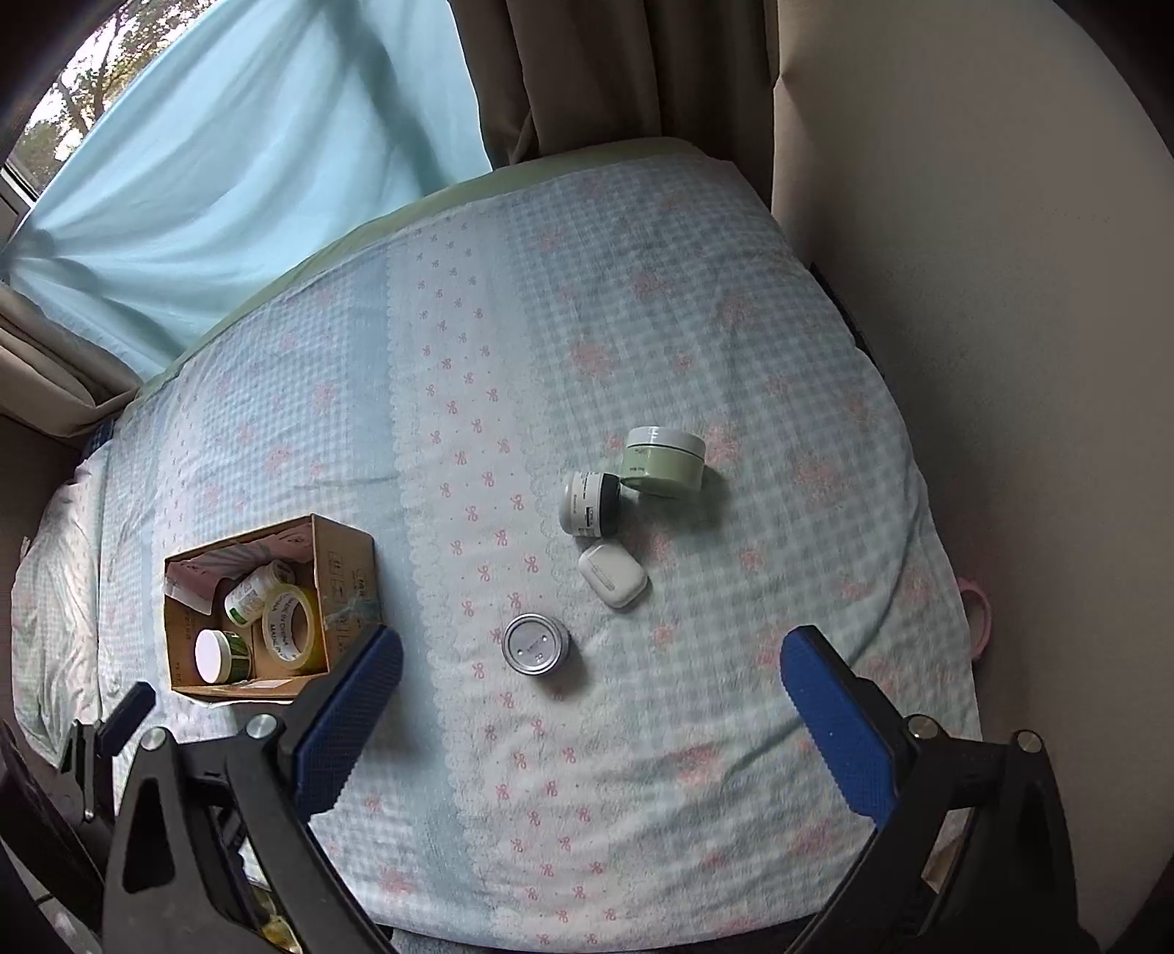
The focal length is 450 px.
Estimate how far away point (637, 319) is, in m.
0.453
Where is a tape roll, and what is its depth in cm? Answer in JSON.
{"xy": [295, 654], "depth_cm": 41.8}
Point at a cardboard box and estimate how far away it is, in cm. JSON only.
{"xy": [340, 568], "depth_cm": 37.6}
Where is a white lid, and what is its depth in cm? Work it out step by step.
Position in the image: (687, 442)
Endpoints: (628, 434), (705, 447)
Size in pixels = √((705 − 628)² + (447 − 434)²) = 78 px
Physical size ≈ 6.4 cm
Distance = focal length × physical size ÷ size in pixels = 450 × 6.4 ÷ 78 = 36.9 cm
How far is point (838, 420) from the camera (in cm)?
38.7
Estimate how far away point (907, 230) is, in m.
0.378
